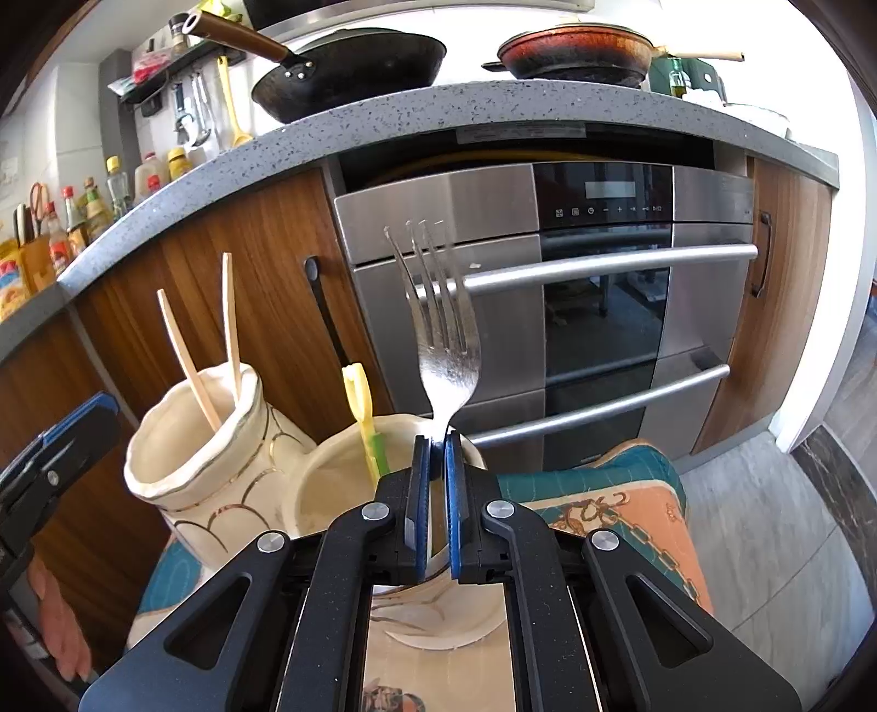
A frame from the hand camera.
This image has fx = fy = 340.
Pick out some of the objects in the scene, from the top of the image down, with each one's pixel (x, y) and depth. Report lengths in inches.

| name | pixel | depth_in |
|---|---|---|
| stainless steel oven | [607, 296] | 14.7 |
| wooden chopstick | [229, 316] | 5.0 |
| yellow plastic utensil | [357, 390] | 5.3 |
| wooden chopstick | [200, 392] | 5.6 |
| cream ceramic cup | [334, 479] | 5.4 |
| cream ceramic cup | [218, 491] | 3.9 |

